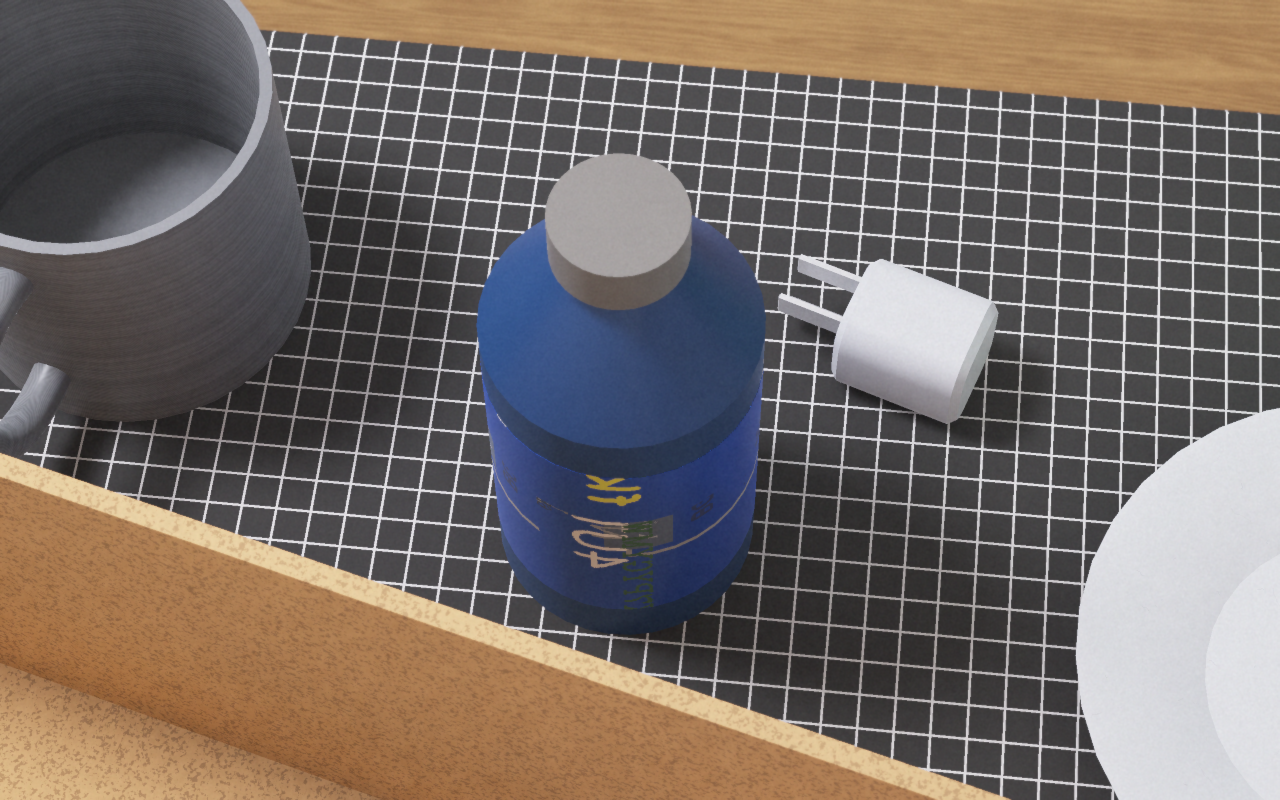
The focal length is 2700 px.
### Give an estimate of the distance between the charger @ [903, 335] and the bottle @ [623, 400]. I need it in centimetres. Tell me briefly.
Approximately 12 cm.

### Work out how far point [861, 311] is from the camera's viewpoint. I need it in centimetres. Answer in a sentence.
I'd estimate 67 cm.

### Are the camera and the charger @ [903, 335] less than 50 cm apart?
no

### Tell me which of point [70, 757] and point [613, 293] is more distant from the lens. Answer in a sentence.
Point [70, 757] is the more distant one.

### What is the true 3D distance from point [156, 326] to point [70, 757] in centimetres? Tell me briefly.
Somewhere around 10 cm.

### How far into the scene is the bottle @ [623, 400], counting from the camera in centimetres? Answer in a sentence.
The bottle @ [623, 400] sits about 57 cm away.

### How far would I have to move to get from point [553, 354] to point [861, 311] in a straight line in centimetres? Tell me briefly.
Approximately 13 cm.

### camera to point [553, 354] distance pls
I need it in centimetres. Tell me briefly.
57 cm, roughly.

